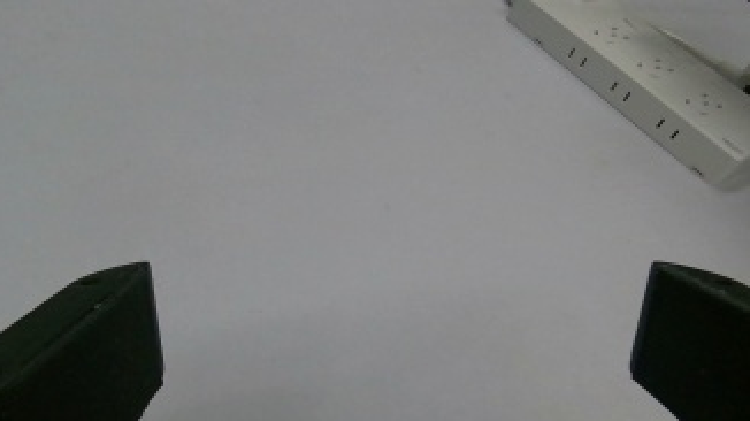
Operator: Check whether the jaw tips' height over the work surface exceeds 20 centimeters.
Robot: No
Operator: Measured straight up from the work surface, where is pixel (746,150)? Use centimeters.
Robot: Its height is 2.4 centimeters.
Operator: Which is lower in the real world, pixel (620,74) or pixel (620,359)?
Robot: Pixel (620,359) is lower.
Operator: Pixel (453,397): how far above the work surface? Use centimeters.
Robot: Its height is 0.0 centimeters.
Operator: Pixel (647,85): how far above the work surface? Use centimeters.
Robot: Its height is 2.4 centimeters.
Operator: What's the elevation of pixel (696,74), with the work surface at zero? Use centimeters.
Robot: It's 2.5 centimeters up.
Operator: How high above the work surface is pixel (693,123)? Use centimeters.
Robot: Its height is 2.4 centimeters.
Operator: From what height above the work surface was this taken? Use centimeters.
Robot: The camera is at 18.6 centimeters.
